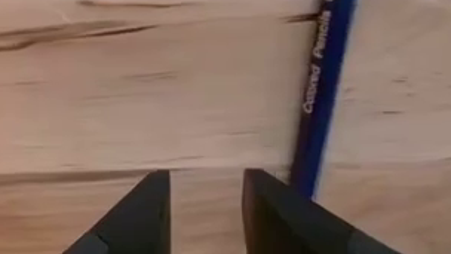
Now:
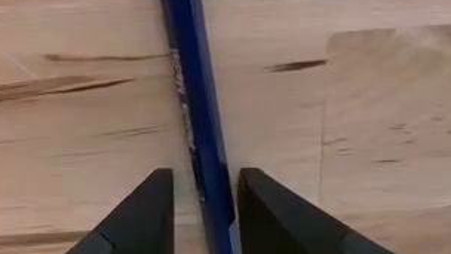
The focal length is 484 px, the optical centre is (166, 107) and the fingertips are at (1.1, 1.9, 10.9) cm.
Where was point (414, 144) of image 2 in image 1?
[415, 97]
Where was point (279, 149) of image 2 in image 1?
[289, 98]
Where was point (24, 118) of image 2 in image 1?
[55, 60]
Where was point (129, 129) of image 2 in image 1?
[153, 73]
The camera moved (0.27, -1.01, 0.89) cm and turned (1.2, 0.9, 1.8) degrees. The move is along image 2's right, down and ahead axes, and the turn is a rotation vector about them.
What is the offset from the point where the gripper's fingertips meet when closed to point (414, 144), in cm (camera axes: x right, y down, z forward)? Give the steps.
Match in image 1: (415, 97)
Lens distortion: small
Corrected for the turn = (415, 97) rotated by (-1.2, -0.9, -1.8) degrees = (405, 100)
Parallax in y = 100 - 144 = -44 px
Pixels from centre = 100 - 107 = -7 px
Depth = (focal length * move down - pixels from centre * move ahead) / parallax = (484 * (-1.01) - (-7) * 0.89) / (-44) = (-488.84 - (-6.23)) / (-44) = -482.61 / (-44) = 11.0 cm
Right of the camera = (x - centre x) * depth / focal length = (414 - 166) * 11.0 / 484 = 5.6 cm
Down from the camera = (y - centre y) * depth / focal length = (144 - 107) * 11.0 / 484 = 0.8 cm
Offset = (right, down, depth) - fingertips = (5.6, 0.8, 11.0) - (1.1, 1.9, 10.9) = (4.5, -1.1, 0.1) cm
Would closing now pinch that exact spot? maybe
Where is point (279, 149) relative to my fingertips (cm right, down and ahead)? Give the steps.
Match in image 1: (289, 98)
Lens distortion: small
Corrected for the turn = (289, 98) rotated by (-1.2, -0.9, -1.8) degrees = (281, 104)
Parallax in y = 104 - 149 = -45 px
Pixels from centre = 104 - 107 = -3 px
Depth = (focal length * move down - pixels from centre * move ahead) / parallax = (484 * (-1.01) - (-3) * 0.89) / (-45) = (-488.84 - (-2.67)) / (-45) = -486.17 / (-45) = 10.8 cm
Right of the camera = (x - centre x) * depth / focal length = (279 - 166) * 10.8 / 484 = 2.5 cm
Down from the camera = (y - centre y) * depth / focal length = (149 - 107) * 10.8 / 484 = 0.9 cm
Offset = (right, down, depth) - fingertips = (2.5, 0.9, 10.8) - (1.1, 1.9, 10.9) = (1.4, -1.0, -0.1) cm
Would closing now pinch that exact spot? yes
